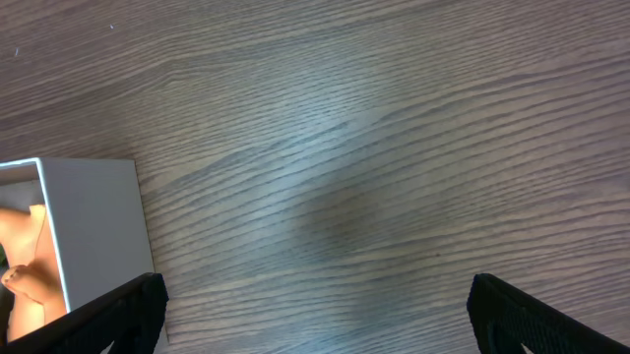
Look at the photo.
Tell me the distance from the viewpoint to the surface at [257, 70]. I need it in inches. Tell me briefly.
The surface at [257, 70] sits about 11.9 inches away.
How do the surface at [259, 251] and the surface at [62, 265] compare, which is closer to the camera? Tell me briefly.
The closer one is the surface at [62, 265].
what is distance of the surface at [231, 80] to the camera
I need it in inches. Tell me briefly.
Estimated at 11.9 inches.
